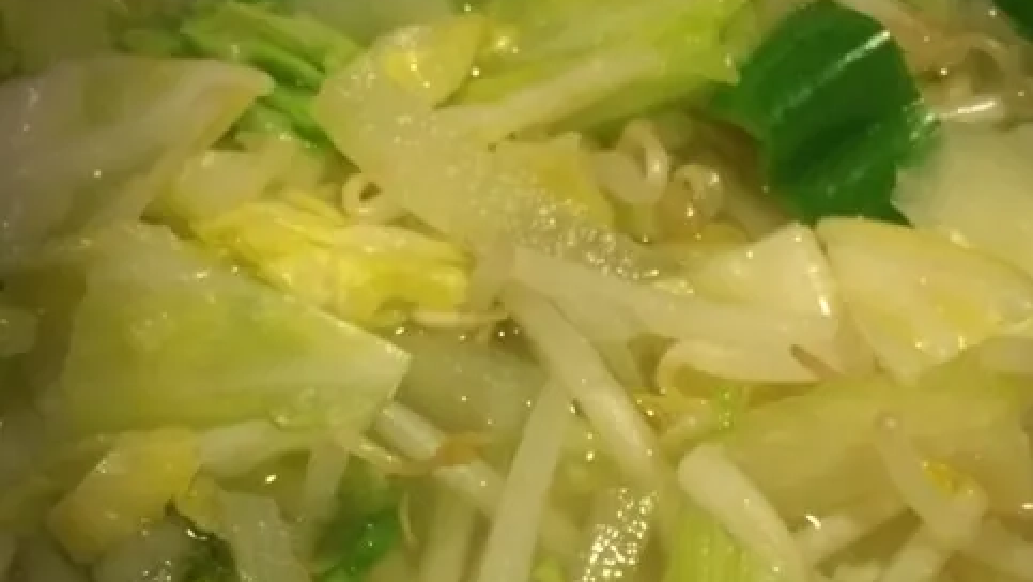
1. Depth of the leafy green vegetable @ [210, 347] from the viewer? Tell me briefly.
Maybe 0.382 m.
